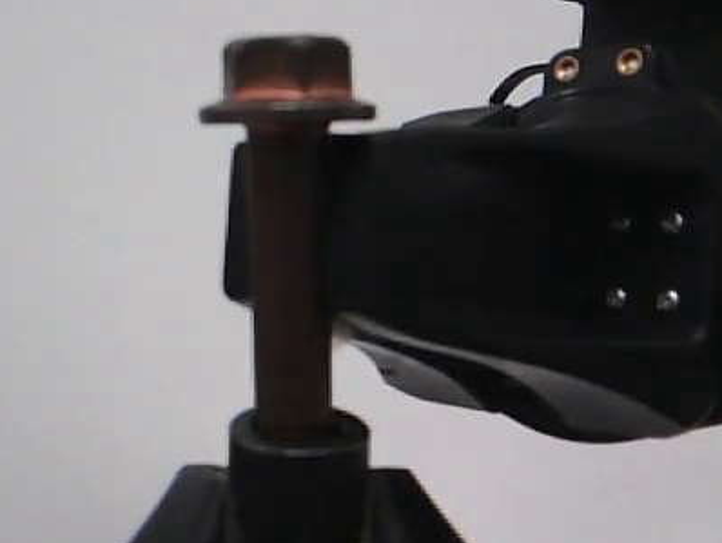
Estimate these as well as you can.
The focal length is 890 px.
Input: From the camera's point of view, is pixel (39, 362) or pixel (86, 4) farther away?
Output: Pixel (39, 362).
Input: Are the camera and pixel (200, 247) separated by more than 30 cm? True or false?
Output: True.
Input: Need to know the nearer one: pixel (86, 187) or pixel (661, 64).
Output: Pixel (661, 64).
